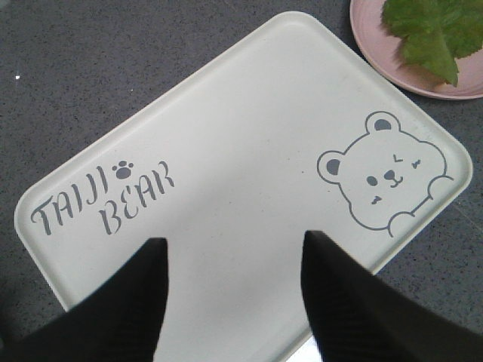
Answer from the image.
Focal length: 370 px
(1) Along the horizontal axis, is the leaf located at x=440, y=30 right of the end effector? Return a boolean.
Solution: true
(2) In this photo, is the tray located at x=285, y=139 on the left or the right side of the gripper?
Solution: right
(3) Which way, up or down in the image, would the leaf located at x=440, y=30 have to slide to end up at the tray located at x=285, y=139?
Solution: down
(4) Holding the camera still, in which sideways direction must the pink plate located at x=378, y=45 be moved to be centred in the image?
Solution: left
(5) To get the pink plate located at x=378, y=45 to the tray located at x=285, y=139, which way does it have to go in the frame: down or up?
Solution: down
